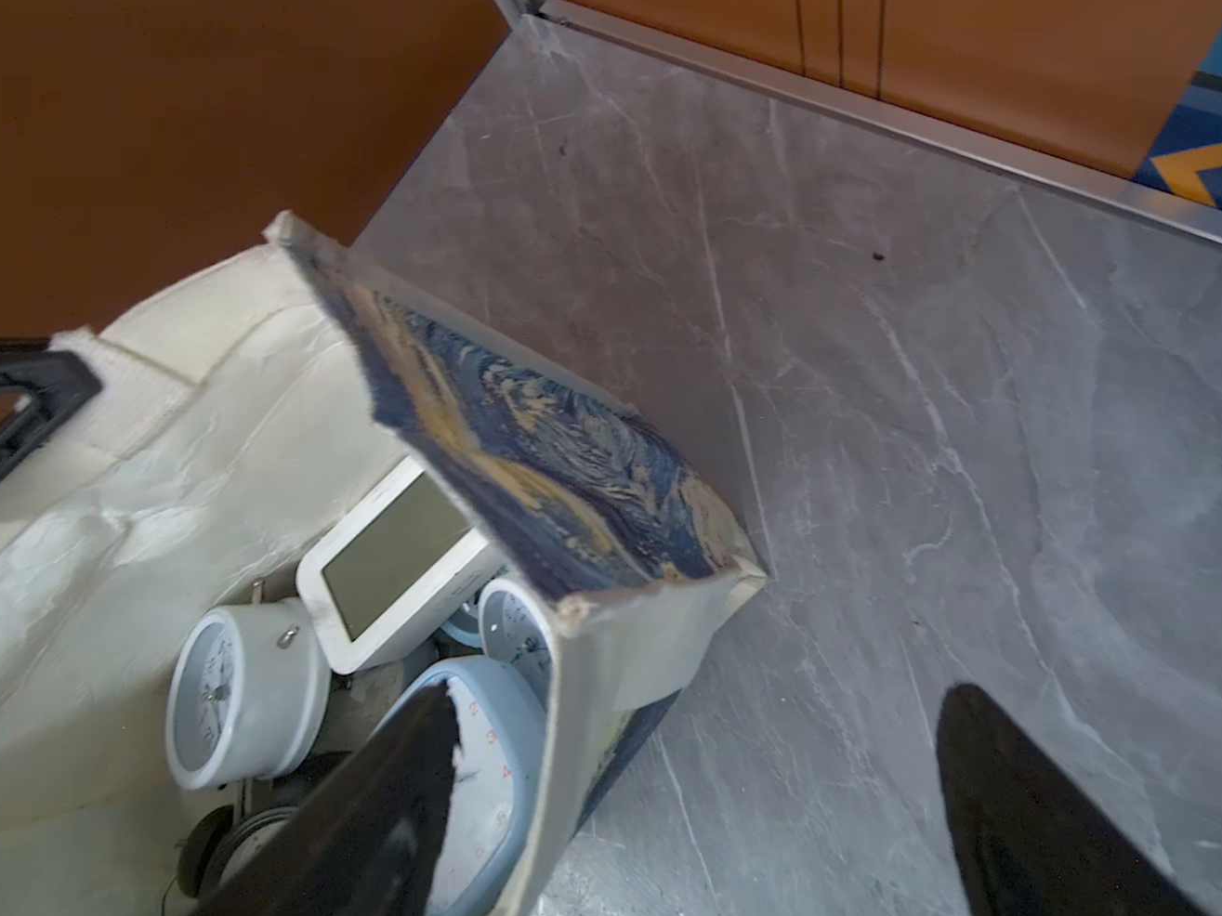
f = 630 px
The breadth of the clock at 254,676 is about 9 cm.
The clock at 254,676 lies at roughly 31 cm from the camera.
